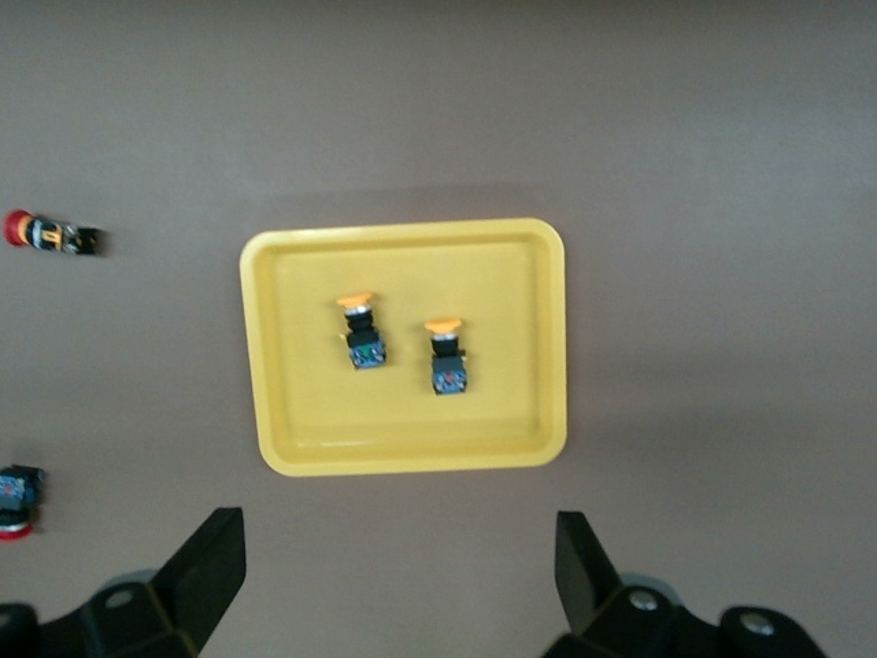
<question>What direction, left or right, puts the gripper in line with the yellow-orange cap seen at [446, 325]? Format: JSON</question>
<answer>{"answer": "right"}</answer>
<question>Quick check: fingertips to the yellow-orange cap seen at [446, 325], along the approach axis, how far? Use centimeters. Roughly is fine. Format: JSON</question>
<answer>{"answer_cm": 41}</answer>
